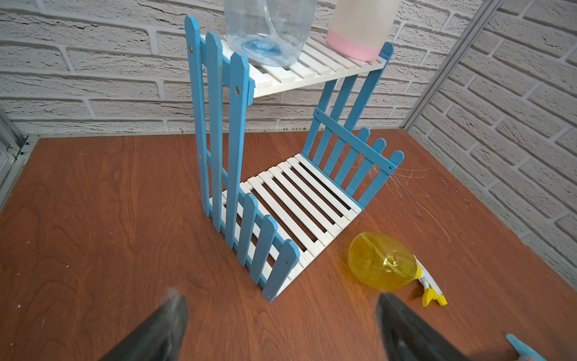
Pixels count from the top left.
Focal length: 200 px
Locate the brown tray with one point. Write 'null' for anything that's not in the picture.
null
Is the point at <44, 56> more than 260 millimetres from where the picture was taken? Write 1 for yes and 0 for no.
1
Quick one: depth of the shelf rack @ <215, 124>? Write 'null' for anything that's not in the picture.
231 millimetres
Compare the depth of the point at <483, 63> and the point at <176, 336>. Which is farther?
the point at <483, 63>
